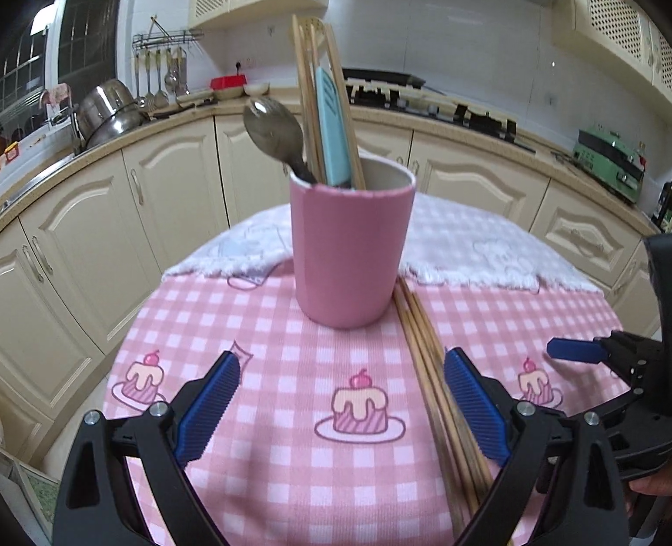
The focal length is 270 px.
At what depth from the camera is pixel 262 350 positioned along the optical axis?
0.598ft

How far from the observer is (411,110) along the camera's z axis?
694mm

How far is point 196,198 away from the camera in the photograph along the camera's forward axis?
101.4cm

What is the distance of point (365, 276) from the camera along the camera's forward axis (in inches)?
6.68

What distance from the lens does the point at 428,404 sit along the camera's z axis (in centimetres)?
15.5

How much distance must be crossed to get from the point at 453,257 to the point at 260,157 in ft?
2.919

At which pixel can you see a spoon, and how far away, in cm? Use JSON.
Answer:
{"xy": [273, 127], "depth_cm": 13.6}

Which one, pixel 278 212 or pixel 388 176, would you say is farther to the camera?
pixel 278 212

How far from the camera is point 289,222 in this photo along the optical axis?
12.34 inches

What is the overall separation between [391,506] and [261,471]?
76 millimetres

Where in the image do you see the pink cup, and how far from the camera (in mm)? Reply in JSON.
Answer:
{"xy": [351, 249], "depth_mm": 154}

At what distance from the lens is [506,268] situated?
0.874 ft

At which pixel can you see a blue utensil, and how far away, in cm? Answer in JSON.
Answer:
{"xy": [331, 132], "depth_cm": 16.9}

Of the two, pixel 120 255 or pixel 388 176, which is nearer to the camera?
pixel 388 176

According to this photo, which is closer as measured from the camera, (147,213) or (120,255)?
(120,255)

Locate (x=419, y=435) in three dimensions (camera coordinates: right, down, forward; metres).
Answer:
(0.051, 0.101, 0.139)

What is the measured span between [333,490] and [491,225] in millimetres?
373

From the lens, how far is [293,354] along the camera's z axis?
182mm

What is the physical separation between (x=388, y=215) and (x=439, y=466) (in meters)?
0.153

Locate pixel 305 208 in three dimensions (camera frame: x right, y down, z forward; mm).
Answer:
(-17, -36, 145)
